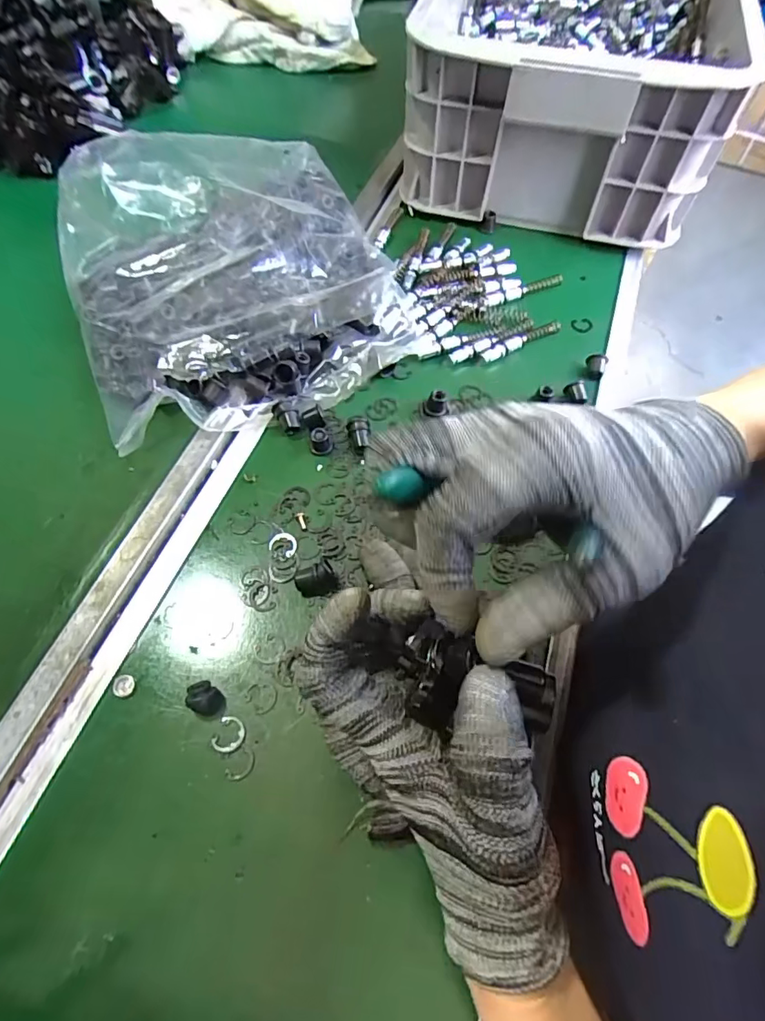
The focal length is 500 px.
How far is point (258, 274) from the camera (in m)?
0.381
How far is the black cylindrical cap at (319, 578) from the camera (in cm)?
33.1
